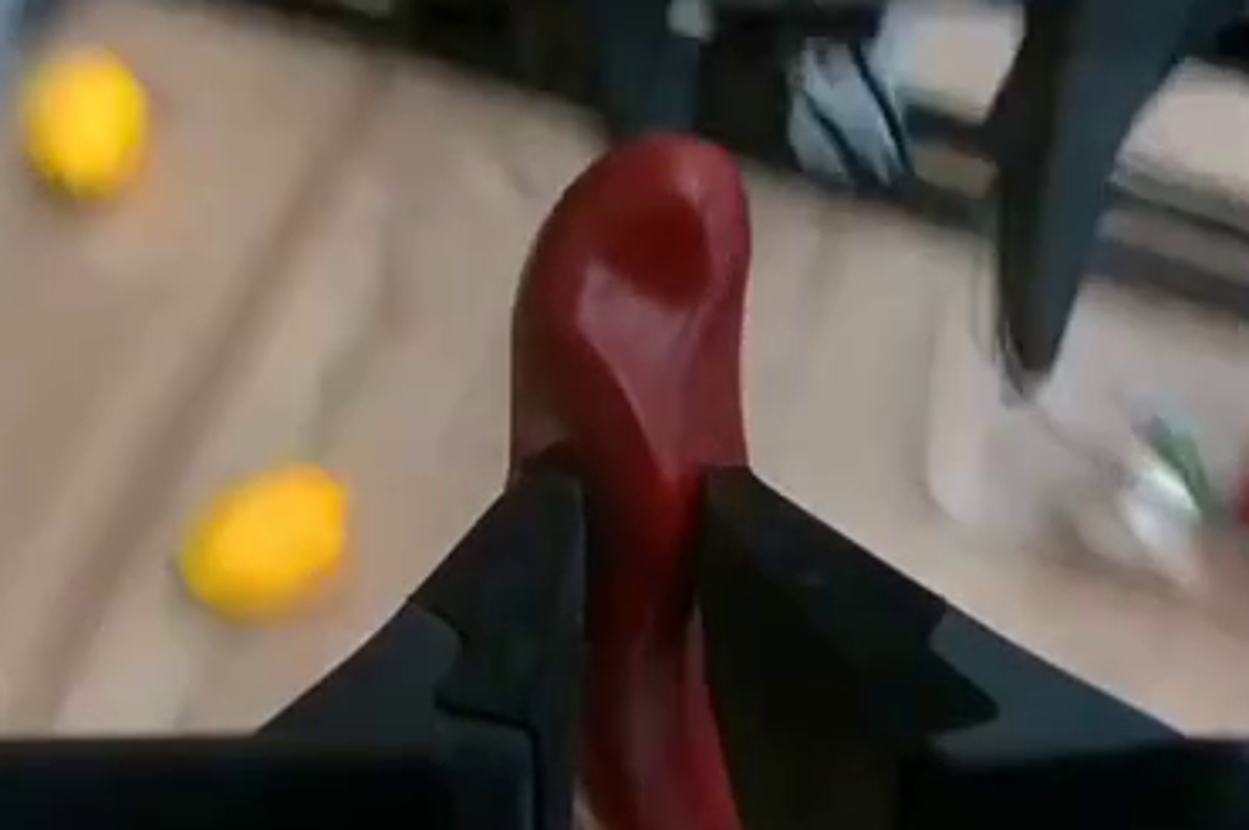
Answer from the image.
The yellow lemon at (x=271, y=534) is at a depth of 39.7 cm.
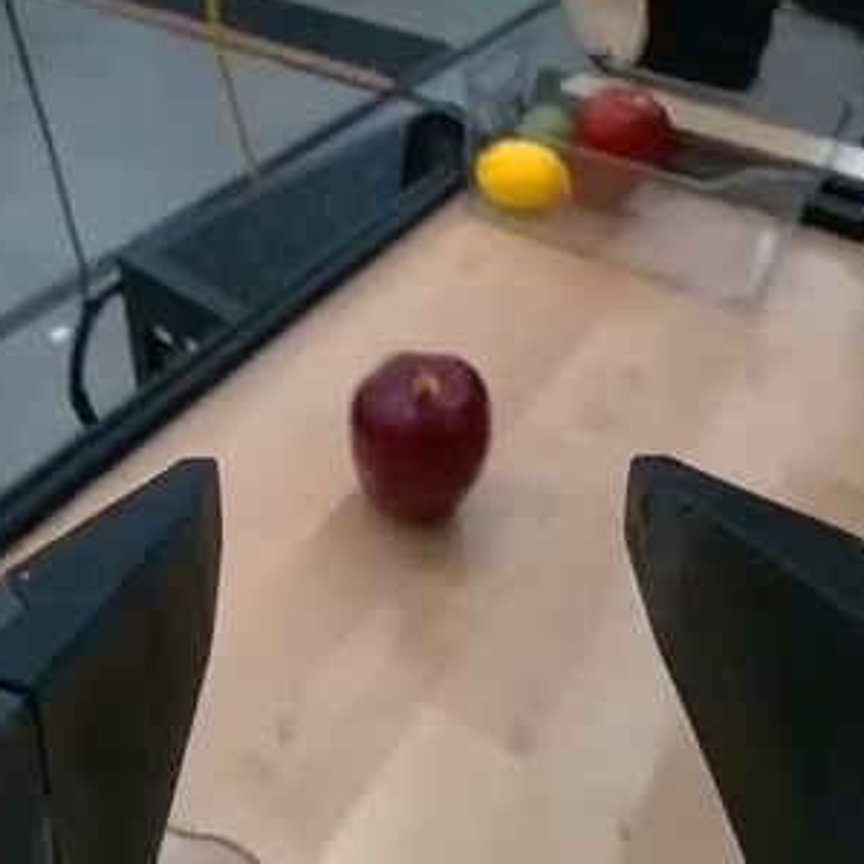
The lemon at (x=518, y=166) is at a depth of 70.0 cm.
